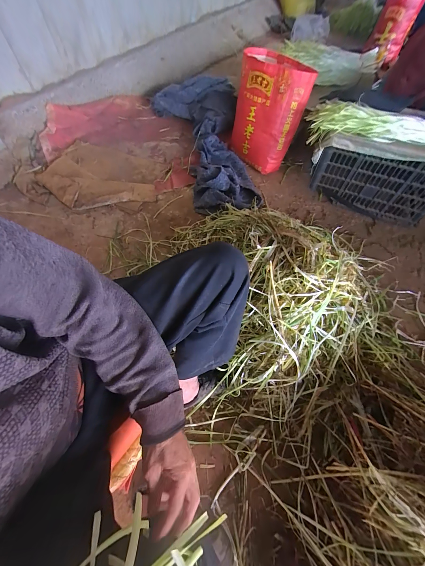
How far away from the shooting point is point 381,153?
34.18 inches

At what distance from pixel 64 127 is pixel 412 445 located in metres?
1.833

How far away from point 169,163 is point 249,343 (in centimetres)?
102.8

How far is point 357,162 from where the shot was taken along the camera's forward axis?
92.0 cm

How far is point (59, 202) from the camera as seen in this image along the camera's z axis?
100.2cm

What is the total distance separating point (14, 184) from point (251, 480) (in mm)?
1464

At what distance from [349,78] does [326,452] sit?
2.066 m

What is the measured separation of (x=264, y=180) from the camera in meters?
1.159

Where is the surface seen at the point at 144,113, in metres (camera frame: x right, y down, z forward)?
(-0.403, -1.009, 1.336)

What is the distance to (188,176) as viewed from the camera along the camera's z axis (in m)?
1.109

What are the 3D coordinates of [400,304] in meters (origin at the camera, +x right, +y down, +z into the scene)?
(0.696, 0.080, 0.831)

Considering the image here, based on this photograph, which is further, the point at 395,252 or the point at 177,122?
the point at 177,122

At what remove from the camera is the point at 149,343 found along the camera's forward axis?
1.149 ft

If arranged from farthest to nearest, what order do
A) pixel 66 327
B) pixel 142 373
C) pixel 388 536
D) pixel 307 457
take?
1. pixel 307 457
2. pixel 388 536
3. pixel 142 373
4. pixel 66 327

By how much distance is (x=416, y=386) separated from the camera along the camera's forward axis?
22.79 inches

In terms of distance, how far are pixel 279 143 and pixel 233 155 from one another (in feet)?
0.745

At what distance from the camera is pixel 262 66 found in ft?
3.365

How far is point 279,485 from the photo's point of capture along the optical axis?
1.784 ft

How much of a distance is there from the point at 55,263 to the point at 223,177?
90.4cm

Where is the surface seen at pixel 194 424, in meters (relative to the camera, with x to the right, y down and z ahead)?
(-0.049, 0.381, 0.603)

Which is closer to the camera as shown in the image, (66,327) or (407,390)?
(66,327)

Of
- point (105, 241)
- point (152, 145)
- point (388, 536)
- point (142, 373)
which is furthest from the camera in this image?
point (152, 145)

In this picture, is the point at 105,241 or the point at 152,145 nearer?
the point at 105,241
